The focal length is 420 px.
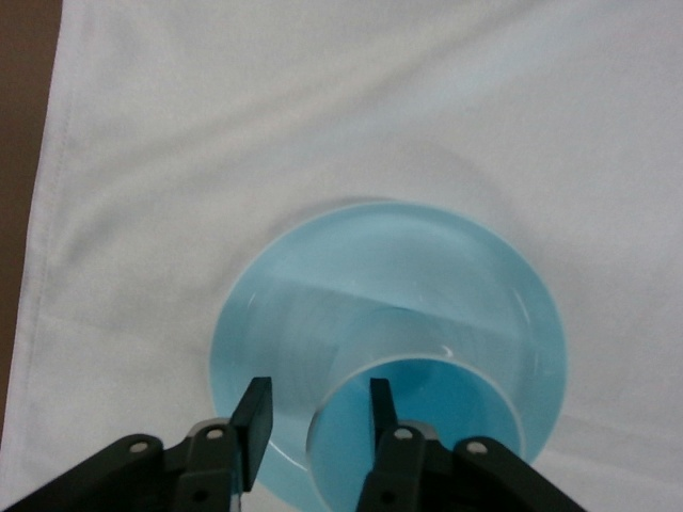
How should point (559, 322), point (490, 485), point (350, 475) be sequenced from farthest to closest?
point (559, 322), point (350, 475), point (490, 485)

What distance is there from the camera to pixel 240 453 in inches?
4.75

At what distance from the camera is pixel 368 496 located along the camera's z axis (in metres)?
0.086

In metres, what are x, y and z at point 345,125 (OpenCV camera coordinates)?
(0.000, -0.066, 0.202)

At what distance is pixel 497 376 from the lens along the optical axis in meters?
0.223

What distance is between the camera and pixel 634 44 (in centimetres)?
19.4

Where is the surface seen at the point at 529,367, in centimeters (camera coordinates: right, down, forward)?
(10.0, 5.8, 22.2)

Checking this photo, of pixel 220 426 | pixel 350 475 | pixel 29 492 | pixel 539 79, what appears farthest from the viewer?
pixel 29 492

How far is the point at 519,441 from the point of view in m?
0.191

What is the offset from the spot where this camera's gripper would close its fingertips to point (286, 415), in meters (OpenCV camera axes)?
(-0.022, 0.023, 0.063)

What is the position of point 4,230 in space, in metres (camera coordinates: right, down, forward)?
(-0.178, -0.016, 0.214)

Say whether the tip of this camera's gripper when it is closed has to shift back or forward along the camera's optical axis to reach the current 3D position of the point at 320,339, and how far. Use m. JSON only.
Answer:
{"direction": "forward", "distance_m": 0.055}

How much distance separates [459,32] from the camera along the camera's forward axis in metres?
0.193

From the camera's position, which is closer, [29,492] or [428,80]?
[428,80]

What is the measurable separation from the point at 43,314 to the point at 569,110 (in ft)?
0.961

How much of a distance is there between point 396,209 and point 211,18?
4.96 inches

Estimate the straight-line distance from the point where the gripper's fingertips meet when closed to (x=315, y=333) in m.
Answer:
0.059

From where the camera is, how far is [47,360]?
0.750 feet

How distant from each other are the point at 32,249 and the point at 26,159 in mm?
46

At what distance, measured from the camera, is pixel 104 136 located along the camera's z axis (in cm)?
20.4

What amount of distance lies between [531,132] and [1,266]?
11.14 inches

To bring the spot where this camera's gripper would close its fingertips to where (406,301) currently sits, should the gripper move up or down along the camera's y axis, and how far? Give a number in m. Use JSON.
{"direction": "up", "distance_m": 0.041}

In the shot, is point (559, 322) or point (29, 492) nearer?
point (559, 322)

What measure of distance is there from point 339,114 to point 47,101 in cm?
14.4

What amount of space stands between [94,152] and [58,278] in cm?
7.1

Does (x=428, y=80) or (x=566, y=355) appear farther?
(x=566, y=355)

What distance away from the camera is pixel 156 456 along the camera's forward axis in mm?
108
